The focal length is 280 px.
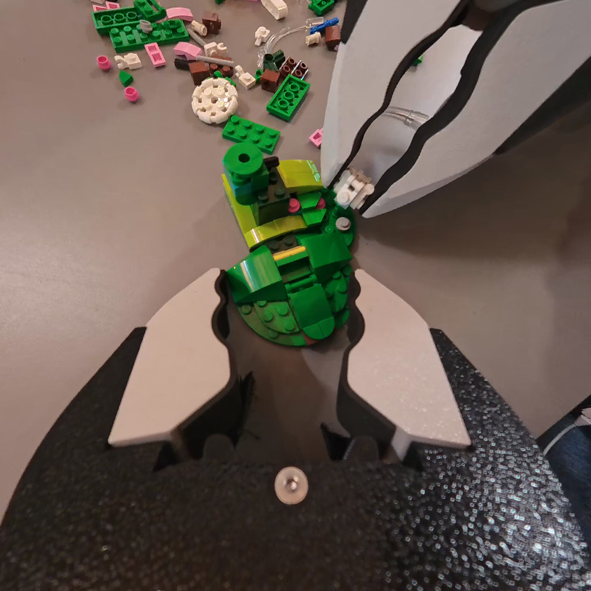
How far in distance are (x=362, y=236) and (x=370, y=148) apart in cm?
6.3

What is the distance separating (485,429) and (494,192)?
172 mm

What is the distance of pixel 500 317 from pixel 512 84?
4.37 inches

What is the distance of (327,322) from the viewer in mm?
133

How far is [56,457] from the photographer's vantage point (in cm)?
5.6

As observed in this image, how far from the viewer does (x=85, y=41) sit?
0.174 meters

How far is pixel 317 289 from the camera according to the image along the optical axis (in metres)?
0.132

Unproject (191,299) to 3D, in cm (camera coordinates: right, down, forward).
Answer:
(-3.9, 0.1, 10.3)

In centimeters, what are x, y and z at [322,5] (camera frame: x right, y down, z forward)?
(1.9, -21.4, 20.3)

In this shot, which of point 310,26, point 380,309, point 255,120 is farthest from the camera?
point 310,26

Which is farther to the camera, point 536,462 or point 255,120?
point 255,120

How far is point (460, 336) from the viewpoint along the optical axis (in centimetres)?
15.1

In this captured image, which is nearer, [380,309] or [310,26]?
[380,309]

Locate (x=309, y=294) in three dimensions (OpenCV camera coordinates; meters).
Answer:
(0.006, -0.001, 0.131)

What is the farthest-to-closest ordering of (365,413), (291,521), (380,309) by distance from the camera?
(380,309) → (365,413) → (291,521)

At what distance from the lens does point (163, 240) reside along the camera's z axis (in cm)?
14.6

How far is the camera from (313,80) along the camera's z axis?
18.8 centimetres

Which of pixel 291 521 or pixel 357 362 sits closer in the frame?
pixel 291 521

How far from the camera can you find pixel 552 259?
17.1 cm

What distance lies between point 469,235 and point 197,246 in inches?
6.20

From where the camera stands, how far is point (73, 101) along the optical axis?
162mm

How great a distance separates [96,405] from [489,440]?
8.9cm

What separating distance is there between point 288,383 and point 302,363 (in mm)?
11
